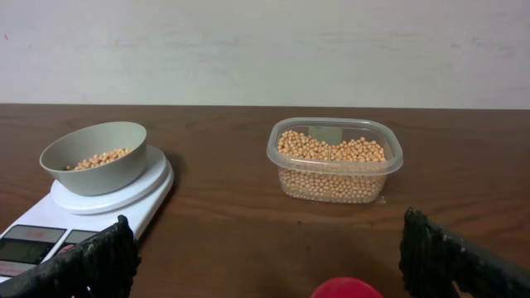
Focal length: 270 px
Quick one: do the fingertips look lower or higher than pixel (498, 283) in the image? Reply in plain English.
The fingertips are higher in the image.
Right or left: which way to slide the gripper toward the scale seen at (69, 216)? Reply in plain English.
Compared with the jaws, the scale seen at (69, 216) is off to the left.
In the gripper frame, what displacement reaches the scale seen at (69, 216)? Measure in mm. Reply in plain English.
Using the gripper's own axes, the move from the fingertips to the scale seen at (69, 216) is 230 millimeters left, 134 millimeters down and 179 millimeters forward.
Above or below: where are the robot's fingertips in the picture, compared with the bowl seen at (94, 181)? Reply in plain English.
In the picture, the robot's fingertips are below the bowl seen at (94, 181).
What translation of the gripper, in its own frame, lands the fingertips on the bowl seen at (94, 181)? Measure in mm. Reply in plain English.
In gripper coordinates, the offset from the fingertips to the bowl seen at (94, 181) is 185 millimeters left, 85 millimeters down and 178 millimeters forward.
